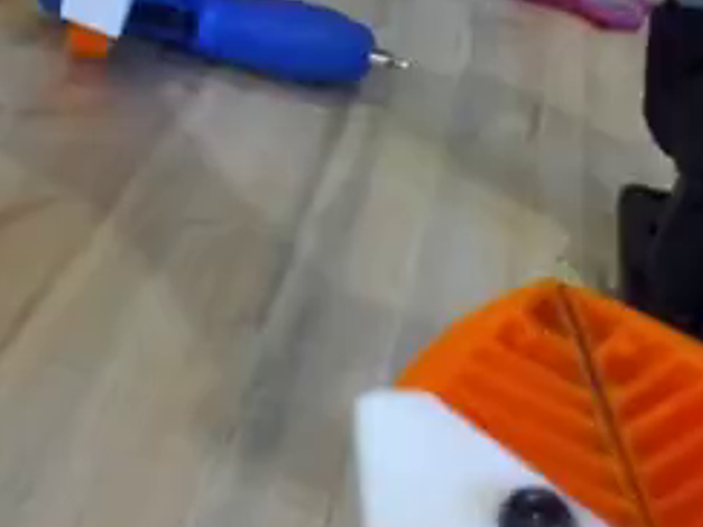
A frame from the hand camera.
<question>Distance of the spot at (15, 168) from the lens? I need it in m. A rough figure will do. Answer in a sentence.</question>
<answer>The estimated depth of the spot at (15, 168) from the camera is 0.51 meters.</answer>
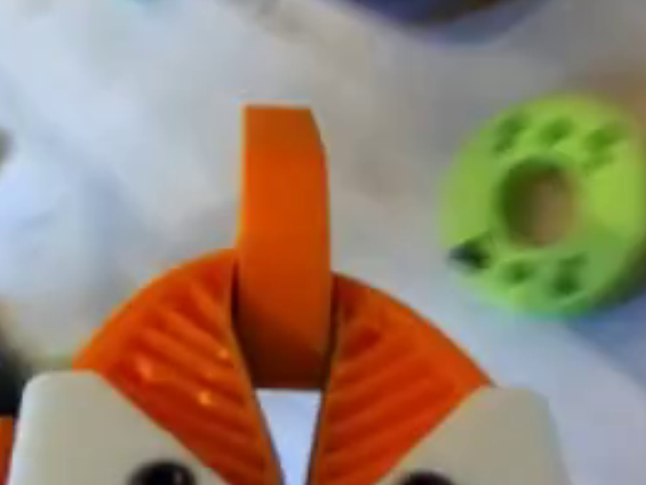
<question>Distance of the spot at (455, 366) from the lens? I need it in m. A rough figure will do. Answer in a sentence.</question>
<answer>The estimated depth of the spot at (455, 366) from the camera is 0.17 meters.</answer>
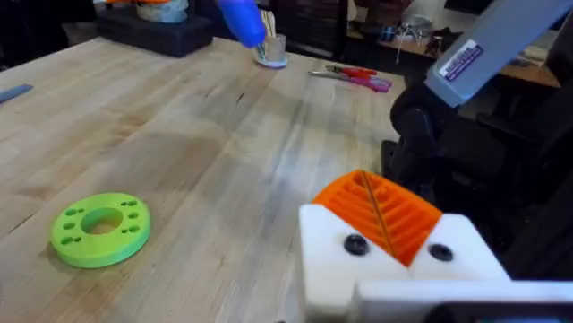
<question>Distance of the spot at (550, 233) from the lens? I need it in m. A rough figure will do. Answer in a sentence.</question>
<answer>The estimated depth of the spot at (550, 233) from the camera is 0.38 meters.</answer>
